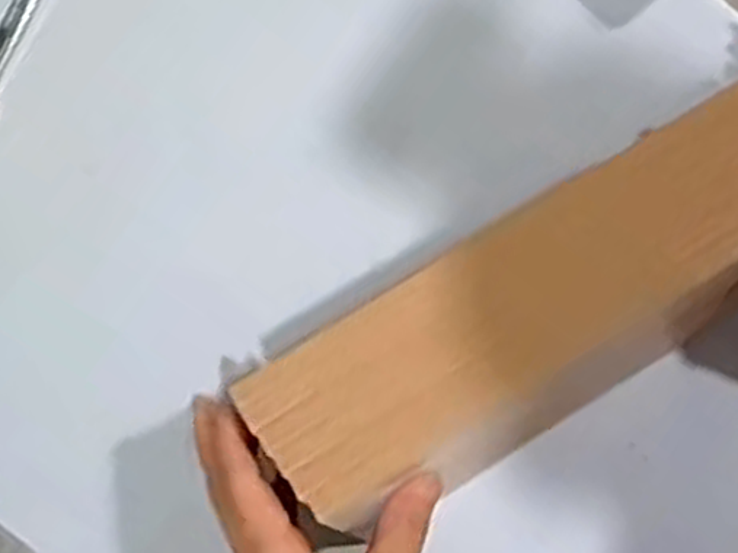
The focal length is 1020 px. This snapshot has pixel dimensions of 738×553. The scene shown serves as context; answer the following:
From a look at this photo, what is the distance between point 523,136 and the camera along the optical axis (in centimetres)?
66.6

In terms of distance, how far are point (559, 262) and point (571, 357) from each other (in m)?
0.04

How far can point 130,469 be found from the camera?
24.44 inches

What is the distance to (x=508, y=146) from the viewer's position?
669 millimetres

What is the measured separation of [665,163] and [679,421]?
0.565 feet

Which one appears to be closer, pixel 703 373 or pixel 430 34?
pixel 703 373

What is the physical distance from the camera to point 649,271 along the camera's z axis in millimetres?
474

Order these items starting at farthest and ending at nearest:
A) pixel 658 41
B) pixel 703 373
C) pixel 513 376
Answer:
pixel 658 41 > pixel 703 373 > pixel 513 376

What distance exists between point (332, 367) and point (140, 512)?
214 millimetres

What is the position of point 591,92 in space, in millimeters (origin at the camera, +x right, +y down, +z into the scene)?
(146, -121, 650)

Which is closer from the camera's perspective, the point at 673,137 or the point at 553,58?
the point at 673,137

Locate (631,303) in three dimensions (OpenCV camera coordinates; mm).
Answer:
(125, 13, 475)

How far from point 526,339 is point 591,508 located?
159mm

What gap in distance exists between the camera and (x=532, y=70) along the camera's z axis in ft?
2.15

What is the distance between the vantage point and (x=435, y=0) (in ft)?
2.20

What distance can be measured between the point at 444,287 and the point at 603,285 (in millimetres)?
76

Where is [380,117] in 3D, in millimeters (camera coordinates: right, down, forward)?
(8, -107, 679)

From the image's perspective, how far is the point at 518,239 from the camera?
0.48m

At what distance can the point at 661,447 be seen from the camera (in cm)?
57.5

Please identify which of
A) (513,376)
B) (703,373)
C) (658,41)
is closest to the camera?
(513,376)

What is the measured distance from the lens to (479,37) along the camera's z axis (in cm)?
66.0

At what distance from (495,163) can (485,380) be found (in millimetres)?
239

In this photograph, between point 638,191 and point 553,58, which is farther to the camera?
point 553,58
